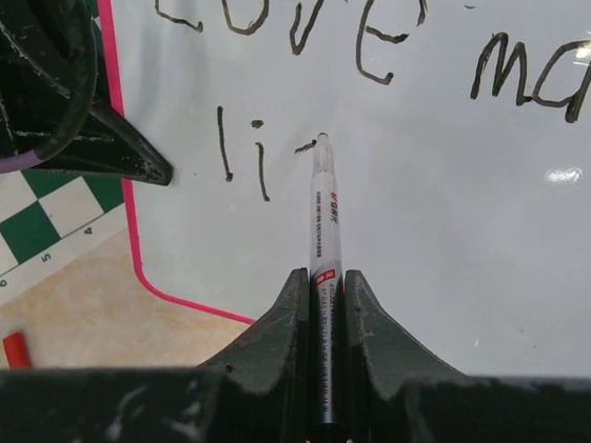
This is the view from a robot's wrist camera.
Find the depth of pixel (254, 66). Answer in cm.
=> It's roughly 21.7 cm from the lens.
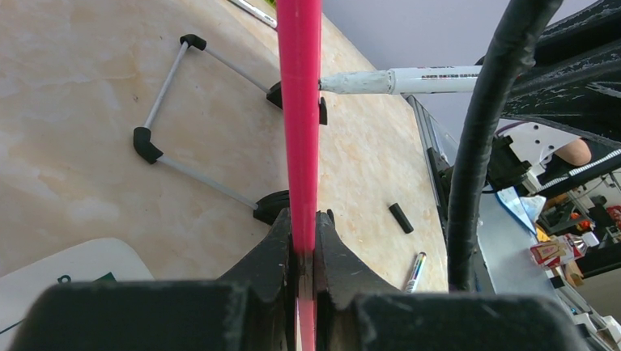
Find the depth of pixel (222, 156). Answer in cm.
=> It's roughly 28.2 cm from the lens.
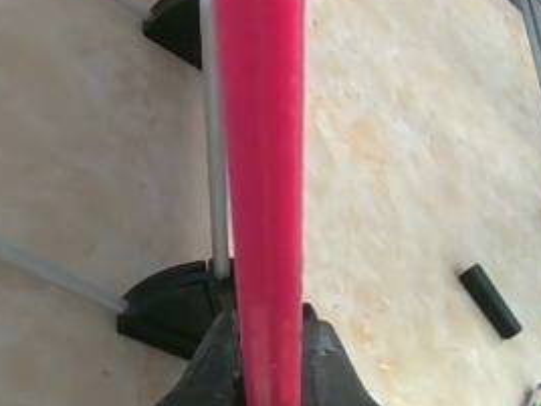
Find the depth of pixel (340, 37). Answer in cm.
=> It's roughly 51.4 cm from the lens.
